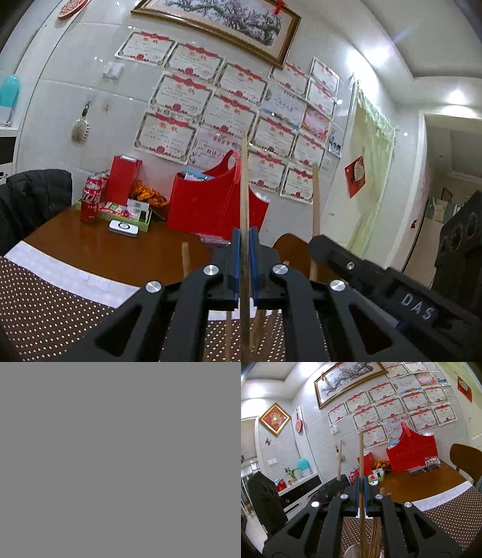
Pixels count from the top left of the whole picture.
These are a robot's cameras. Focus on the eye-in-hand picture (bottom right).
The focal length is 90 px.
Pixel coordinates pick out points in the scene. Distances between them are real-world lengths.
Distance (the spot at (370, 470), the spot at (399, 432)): 44.7 cm
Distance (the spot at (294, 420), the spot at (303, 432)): 35.4 cm
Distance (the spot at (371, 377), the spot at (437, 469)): 104.0 cm
